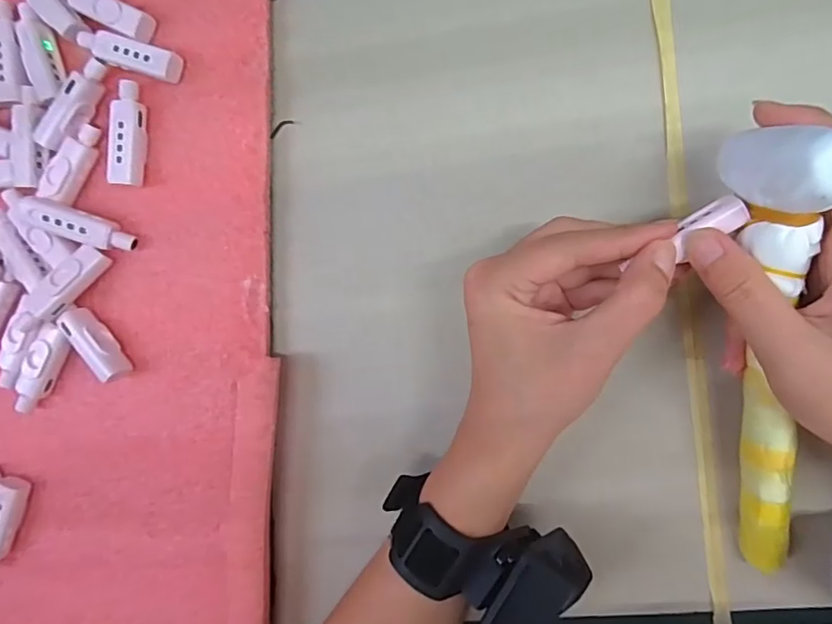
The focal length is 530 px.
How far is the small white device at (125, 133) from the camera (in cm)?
29.2
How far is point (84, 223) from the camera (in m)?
0.286
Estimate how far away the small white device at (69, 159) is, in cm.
29.7
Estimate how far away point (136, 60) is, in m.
0.285
